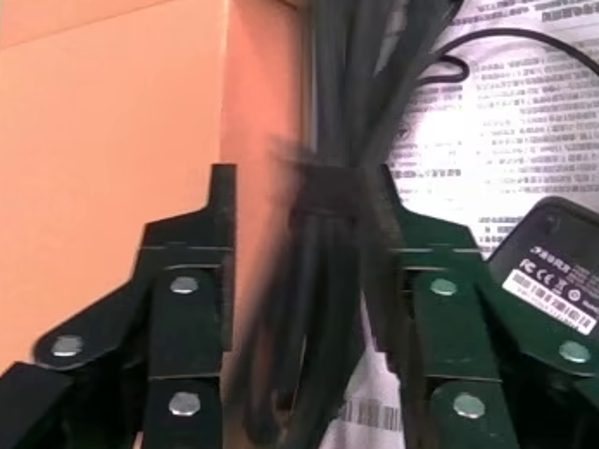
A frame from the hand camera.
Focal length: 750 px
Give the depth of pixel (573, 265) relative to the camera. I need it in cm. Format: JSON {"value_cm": 24.1}
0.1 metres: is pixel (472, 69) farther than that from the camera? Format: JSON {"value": true}
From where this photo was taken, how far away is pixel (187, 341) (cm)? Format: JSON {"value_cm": 10.7}
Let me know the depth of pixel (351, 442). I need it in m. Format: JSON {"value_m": 0.318}
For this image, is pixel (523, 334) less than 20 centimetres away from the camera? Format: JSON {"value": true}
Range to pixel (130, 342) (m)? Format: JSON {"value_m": 0.110}
